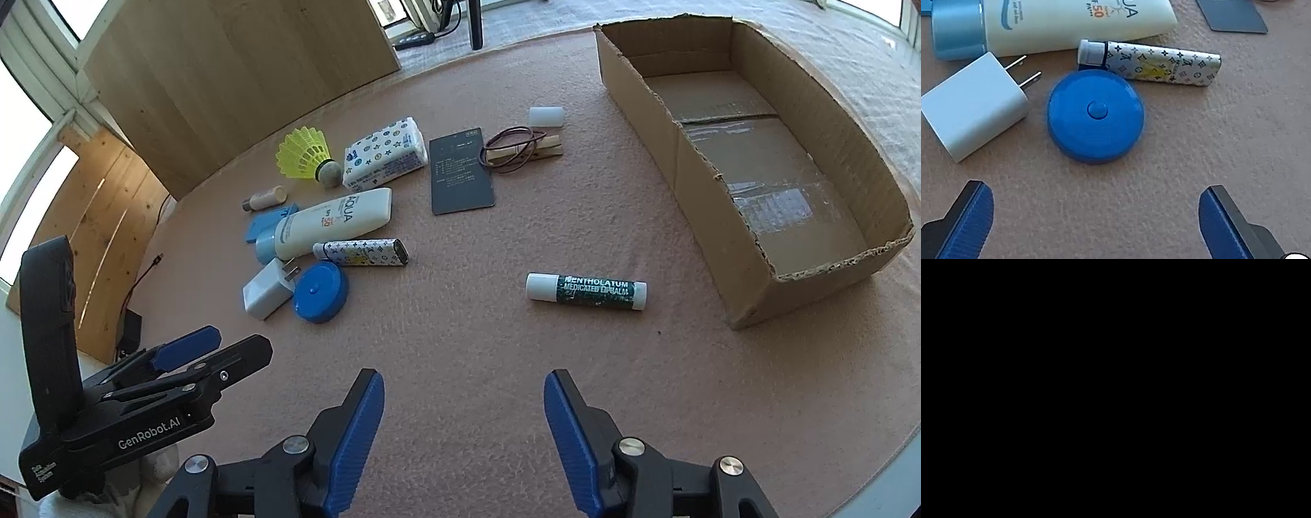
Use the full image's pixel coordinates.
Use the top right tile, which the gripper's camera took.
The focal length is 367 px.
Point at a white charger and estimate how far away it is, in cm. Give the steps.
Position in the image: (975, 105)
Endpoints: (963, 68), (1005, 130)
Size in the image = √((1005 − 963)² + (130 − 68)²) = 75 px
Actual size ≈ 3.7 cm
Distance = focal length × actual size ÷ size in the image = 367 × 3.7 ÷ 75 = 18.1 cm
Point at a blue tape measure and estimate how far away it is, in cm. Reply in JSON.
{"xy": [1095, 118], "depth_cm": 18.3}
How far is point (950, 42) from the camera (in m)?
0.18
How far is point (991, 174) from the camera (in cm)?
17.4
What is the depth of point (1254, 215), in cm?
18.3
